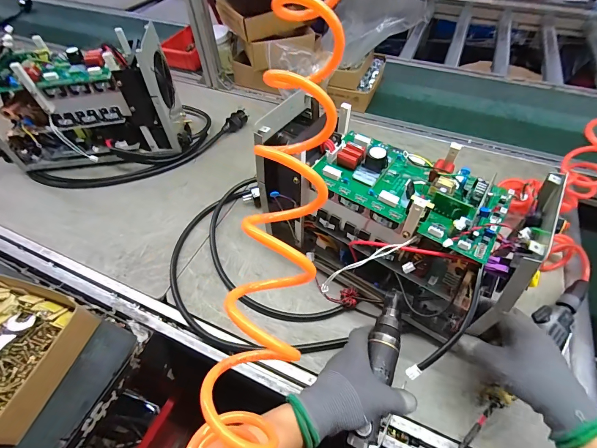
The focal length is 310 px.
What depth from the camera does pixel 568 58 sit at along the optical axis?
143.7 centimetres

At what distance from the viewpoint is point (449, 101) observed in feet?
2.772

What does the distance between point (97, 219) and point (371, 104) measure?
2.320ft

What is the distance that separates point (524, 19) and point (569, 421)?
5.130 ft

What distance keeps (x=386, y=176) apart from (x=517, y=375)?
0.859ft

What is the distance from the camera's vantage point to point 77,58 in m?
0.616

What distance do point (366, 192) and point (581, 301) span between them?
0.382m

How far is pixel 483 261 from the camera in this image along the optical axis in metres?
0.331

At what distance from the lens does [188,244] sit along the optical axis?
0.579 metres

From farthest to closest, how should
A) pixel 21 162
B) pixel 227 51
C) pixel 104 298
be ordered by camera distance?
pixel 227 51 → pixel 21 162 → pixel 104 298

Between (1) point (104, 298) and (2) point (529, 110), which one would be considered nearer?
(1) point (104, 298)

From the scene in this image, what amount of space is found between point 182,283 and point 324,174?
12.21 inches

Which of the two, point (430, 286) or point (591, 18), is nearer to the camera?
point (430, 286)

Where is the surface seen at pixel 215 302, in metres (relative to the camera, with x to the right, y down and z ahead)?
(-0.134, 0.127, 0.507)

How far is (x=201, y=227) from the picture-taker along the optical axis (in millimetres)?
599

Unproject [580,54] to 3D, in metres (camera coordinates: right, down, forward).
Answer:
(1.271, -0.766, 1.412)

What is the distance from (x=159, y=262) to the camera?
560mm

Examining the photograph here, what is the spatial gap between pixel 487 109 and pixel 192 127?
764mm

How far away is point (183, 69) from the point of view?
983 mm

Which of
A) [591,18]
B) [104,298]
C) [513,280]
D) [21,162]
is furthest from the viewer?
[591,18]

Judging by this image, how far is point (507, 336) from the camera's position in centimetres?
35.6

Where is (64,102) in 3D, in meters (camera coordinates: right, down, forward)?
(-0.467, -0.243, 0.623)

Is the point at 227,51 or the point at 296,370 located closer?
the point at 296,370
